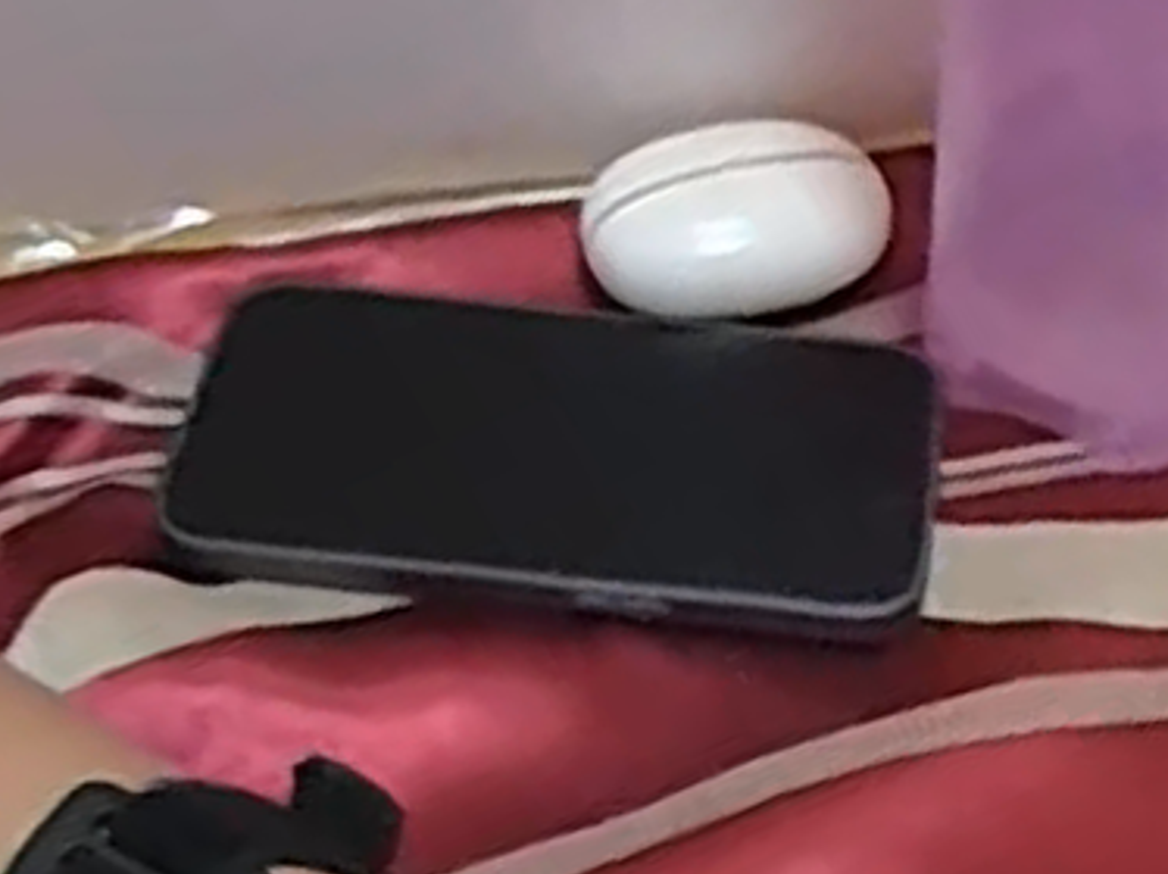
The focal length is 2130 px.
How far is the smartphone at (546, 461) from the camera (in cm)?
41.7
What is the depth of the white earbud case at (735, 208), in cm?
44.4
